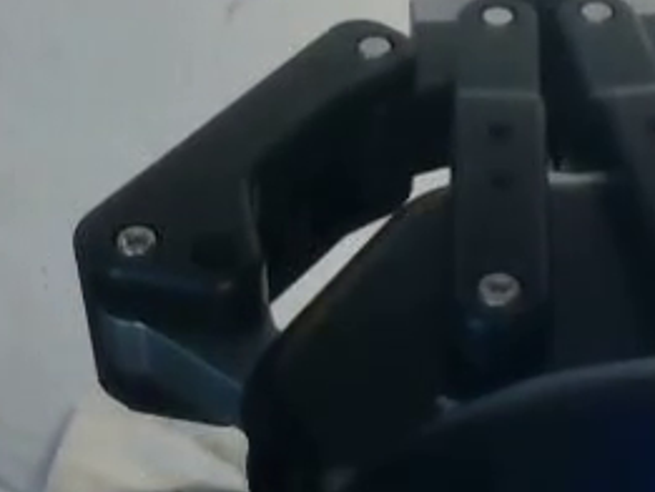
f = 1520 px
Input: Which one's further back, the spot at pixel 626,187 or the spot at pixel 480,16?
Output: The spot at pixel 480,16
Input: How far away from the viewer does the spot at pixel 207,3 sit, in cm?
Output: 66.6 cm
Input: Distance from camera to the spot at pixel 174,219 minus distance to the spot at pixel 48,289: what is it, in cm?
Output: -65.5 cm
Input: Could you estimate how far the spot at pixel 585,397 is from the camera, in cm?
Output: 11.9 cm
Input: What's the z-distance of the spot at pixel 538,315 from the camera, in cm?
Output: 13.3 cm
